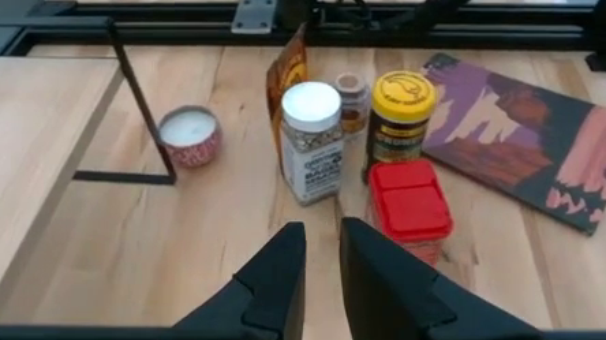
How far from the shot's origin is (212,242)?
0.384 m

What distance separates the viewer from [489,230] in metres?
0.386

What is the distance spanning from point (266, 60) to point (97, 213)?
0.881 feet

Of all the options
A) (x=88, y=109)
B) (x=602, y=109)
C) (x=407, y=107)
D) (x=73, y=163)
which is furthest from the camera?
(x=602, y=109)

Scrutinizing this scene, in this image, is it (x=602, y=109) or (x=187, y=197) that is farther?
(x=602, y=109)

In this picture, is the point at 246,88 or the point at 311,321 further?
the point at 246,88

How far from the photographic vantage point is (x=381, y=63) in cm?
53.5

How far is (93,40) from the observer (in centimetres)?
57.6

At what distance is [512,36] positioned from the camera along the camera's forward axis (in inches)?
21.08

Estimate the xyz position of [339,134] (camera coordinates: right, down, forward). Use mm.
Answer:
(28, -28, 354)

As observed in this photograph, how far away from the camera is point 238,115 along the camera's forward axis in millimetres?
484

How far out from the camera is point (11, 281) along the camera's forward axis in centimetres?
21.4

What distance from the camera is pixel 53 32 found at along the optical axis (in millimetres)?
573

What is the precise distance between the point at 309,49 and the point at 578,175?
0.325 m

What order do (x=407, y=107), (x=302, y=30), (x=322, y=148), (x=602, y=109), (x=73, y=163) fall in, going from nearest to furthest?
(x=73, y=163) → (x=407, y=107) → (x=322, y=148) → (x=302, y=30) → (x=602, y=109)

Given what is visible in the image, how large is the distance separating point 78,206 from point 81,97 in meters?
0.162

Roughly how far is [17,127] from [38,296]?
15.8 centimetres

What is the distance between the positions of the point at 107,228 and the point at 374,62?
1.155ft

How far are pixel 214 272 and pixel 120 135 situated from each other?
20.2 cm

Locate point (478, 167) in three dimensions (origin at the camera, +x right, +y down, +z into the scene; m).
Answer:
(0.164, -0.003, 0.421)

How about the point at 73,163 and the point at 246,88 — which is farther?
the point at 246,88

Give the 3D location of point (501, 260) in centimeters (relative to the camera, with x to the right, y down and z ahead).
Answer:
(16.2, 7.4, 36.8)

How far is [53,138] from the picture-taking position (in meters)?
0.266
